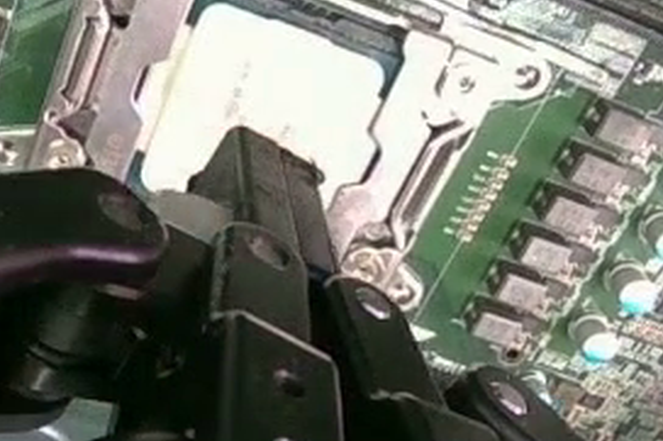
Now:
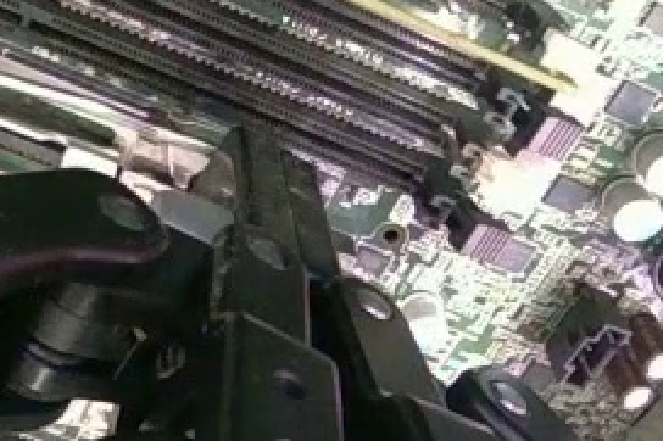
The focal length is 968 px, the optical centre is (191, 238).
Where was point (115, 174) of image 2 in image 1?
[445, 54]
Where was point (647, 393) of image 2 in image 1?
out of view
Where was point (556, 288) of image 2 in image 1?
out of view
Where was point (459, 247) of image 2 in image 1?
out of view
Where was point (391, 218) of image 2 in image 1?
out of view
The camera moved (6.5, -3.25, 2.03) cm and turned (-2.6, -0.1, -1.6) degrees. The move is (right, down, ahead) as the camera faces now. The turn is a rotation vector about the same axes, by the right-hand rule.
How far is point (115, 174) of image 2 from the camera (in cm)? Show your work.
Same point in image 1: (445, 54)
Lens distortion: small
Without the rotation = (445, 54) rotated by (2.6, 0.1, 1.6) degrees = (455, 15)
Shift in x = 455 - 115 = 340 px
Pixels from centre = 455 - 191 = 264 px
Depth = (focal length · move right - pixels from centre · move ahead) / shift = (968 · 6.5 - 264 · 2.03) / 340 = (6292 - 535.92) / 340 = 5756.08 / 340 = 16.9 cm
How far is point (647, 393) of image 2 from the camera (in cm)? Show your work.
Same point in image 1: out of view, so can't triangulate
Depth by eye ≈ 17.7 cm
